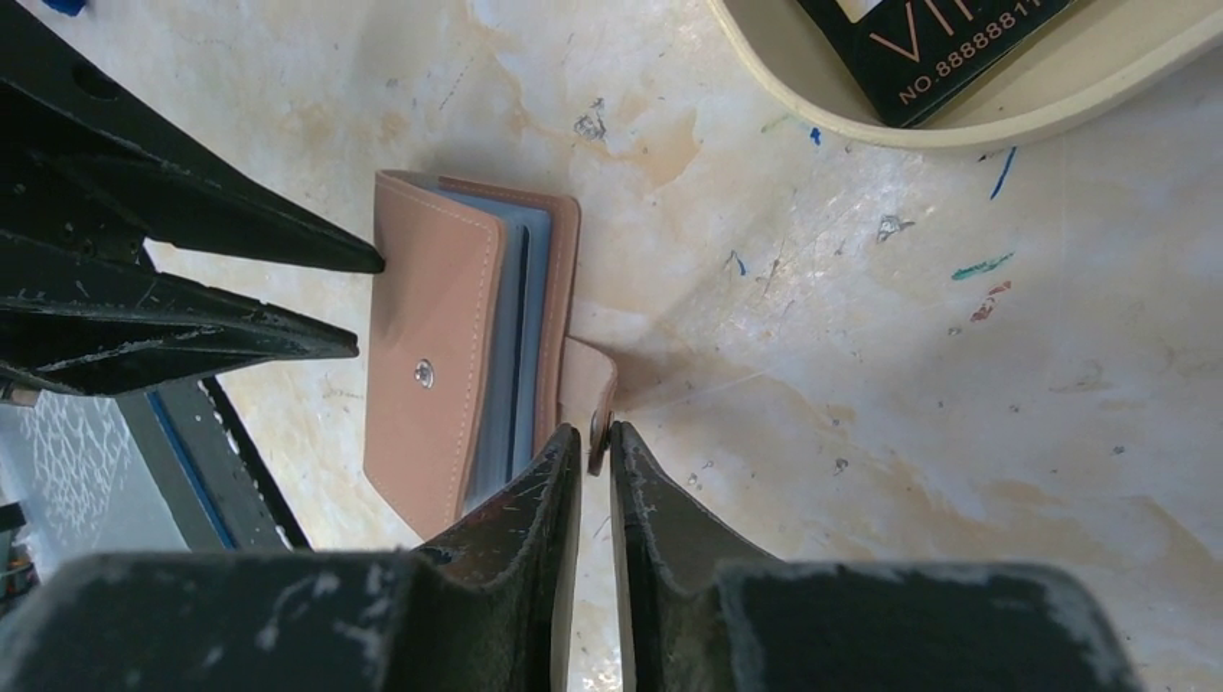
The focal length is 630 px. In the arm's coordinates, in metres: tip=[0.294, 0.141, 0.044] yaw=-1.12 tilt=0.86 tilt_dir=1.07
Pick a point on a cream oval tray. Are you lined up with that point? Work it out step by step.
Cream oval tray: at (1114, 43)
Spot straight below the gripper: (661, 404)
Offset right in the image ≈ 0.089 m
Offset up in the image ≈ 0.081 m
Image right, in the arm's axes = (cos(yaw), sin(yaw)) = (cos(-1.12), sin(-1.12)) = (0.436, -0.900)
Image up, in the arm's axes = (-sin(yaw), cos(yaw)) = (0.900, 0.436)
Move = offset right × image right + offset up × image up = 0.089 × (0.436, -0.900) + 0.081 × (0.900, 0.436) = (0.112, -0.045) m
New position = tip + move = (0.294, 0.141) + (0.112, -0.045) = (0.406, 0.096) m
Length of the move = √(0.112² + (-0.045)²) = 0.121 m
Lined up (within 0.02 m)? 0.121 ≥ 0.02, so no
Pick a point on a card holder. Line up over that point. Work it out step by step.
Card holder: at (439, 238)
Spot straight below the gripper: (661, 404)
Offset right in the image ≈ -0.058 m
Offset up in the image ≈ 0.046 m
Image right, in the arm's axes = (cos(yaw), sin(yaw)) = (cos(-1.12), sin(-1.12)) = (0.436, -0.900)
Image up, in the arm's axes = (-sin(yaw), cos(yaw)) = (0.900, 0.436)
Move = offset right × image right + offset up × image up = -0.058 × (0.436, -0.900) + 0.046 × (0.900, 0.436) = (0.016, 0.072) m
New position = tip + move = (0.294, 0.141) + (0.016, 0.072) = (0.310, 0.213) m
Length of the move = √(0.016² + 0.072²) = 0.074 m
Lined up before moving (within 0.02 m)? 0.074 ≥ 0.02, so no
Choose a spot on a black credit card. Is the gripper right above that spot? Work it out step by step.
Black credit card: at (919, 46)
Spot straight below the gripper: (661, 404)
Offset right in the image ≈ 0.060 m
Offset up in the image ≈ 0.083 m
Image right, in the arm's axes = (cos(yaw), sin(yaw)) = (cos(-1.12), sin(-1.12)) = (0.436, -0.900)
Image up, in the arm's axes = (-sin(yaw), cos(yaw)) = (0.900, 0.436)
Move = offset right × image right + offset up × image up = 0.060 × (0.436, -0.900) + 0.083 × (0.900, 0.436) = (0.101, -0.018) m
New position = tip + move = (0.294, 0.141) + (0.101, -0.018) = (0.395, 0.123) m
Length of the move = √(0.101² + (-0.018)²) = 0.103 m
Lined up (within 0.02 m)? 0.103 ≥ 0.02, so no
